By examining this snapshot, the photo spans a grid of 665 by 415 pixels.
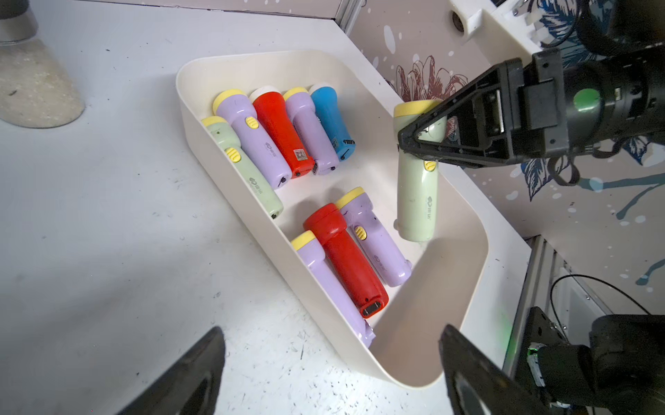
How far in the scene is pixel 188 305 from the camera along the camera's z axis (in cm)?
20.6

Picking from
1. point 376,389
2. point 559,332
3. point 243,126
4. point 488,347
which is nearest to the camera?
point 376,389

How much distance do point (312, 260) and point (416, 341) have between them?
133 mm

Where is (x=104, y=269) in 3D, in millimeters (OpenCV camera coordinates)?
(-188, 52, 193)

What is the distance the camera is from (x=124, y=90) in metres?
0.274

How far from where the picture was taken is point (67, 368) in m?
0.160

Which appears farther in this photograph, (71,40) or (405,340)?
(71,40)

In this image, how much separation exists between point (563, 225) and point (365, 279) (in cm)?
54.4

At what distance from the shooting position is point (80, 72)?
262 mm

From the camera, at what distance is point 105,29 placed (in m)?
0.303

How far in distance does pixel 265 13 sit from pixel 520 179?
67.8cm

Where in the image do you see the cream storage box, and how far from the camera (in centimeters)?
[478, 251], 30.9 centimeters

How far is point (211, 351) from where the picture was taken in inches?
3.33

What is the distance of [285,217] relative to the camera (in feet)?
0.929

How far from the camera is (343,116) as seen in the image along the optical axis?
1.304 ft

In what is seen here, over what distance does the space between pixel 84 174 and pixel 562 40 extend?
0.708 metres

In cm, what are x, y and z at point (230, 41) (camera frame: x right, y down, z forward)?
(-17.1, -25.8, 39.8)

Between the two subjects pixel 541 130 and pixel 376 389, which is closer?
pixel 541 130

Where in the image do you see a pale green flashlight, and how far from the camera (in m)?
(415, 201), 0.212 m
